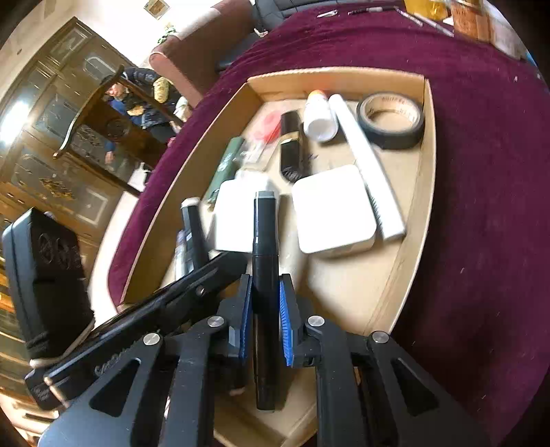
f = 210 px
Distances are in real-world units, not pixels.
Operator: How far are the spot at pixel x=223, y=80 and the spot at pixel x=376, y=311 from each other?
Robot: About 15.9 inches apart.
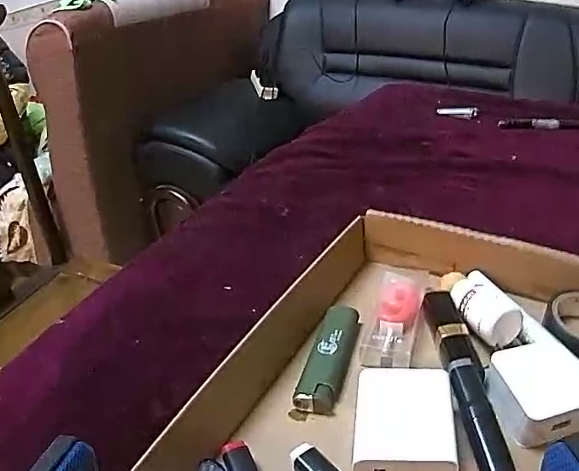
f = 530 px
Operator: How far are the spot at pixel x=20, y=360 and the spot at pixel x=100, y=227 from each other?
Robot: About 45.6 inches apart.
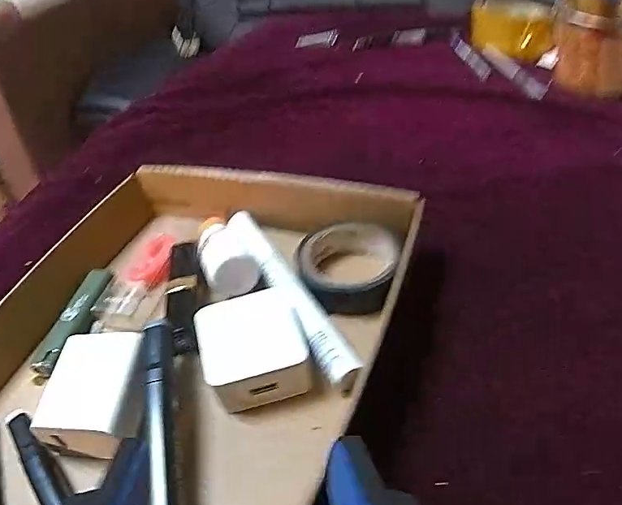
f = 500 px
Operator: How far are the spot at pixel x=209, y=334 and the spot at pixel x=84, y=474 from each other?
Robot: About 3.5 inches apart.
